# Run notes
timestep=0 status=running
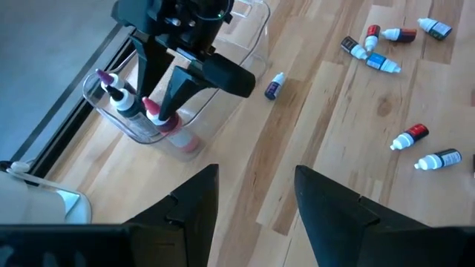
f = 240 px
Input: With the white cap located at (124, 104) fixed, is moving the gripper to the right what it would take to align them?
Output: No.
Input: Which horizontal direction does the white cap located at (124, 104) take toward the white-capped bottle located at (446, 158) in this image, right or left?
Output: Right.
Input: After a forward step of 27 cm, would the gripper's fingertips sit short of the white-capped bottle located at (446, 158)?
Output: No.
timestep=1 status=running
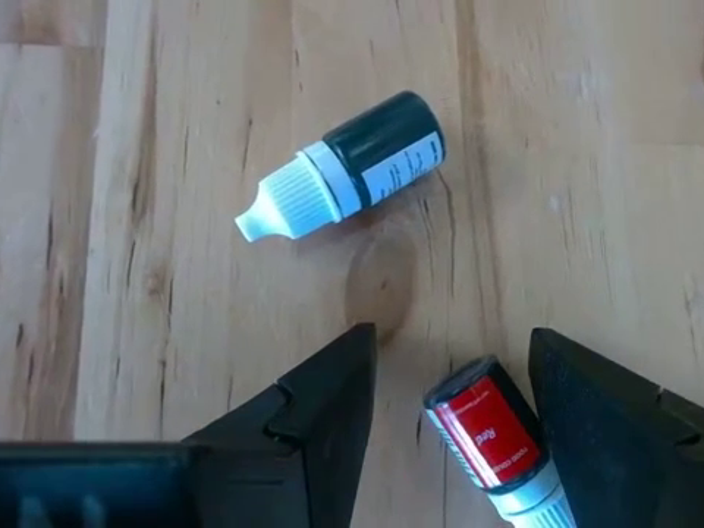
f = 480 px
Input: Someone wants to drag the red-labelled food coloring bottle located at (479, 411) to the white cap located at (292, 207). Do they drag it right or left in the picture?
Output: Left.
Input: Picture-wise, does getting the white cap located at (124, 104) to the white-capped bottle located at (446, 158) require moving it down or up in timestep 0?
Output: Down.
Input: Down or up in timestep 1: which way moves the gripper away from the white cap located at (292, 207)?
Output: Down.
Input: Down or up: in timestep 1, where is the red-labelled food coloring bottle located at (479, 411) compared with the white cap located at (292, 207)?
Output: Down.
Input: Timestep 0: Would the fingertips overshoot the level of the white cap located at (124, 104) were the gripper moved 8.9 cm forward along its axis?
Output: No.
